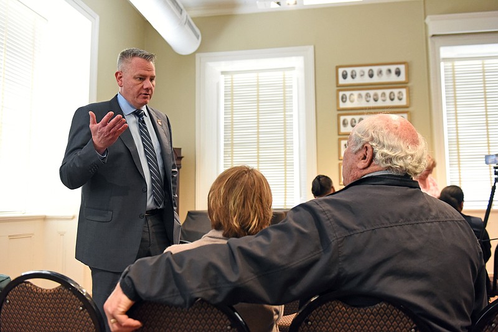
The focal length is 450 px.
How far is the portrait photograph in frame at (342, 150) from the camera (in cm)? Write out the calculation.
Endpoints: (342, 137), (342, 159)
True size ≈ 27.0 cm
Apparent size = 159 - 137 = 22 px
Distance from the camera = focal length · true size / apparent size = 450 · 27.0 / 22 = 552.3 cm
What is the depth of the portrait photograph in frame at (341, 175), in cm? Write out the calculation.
Endpoints: (340, 162), (341, 185)
True size ≈ 28.6 cm
Apparent size = √((341 - 340)² + (185 - 162)²) = 23 px
Distance from the camera = focal length · true size / apparent size = 450 · 28.6 / 23 = 559.6 cm
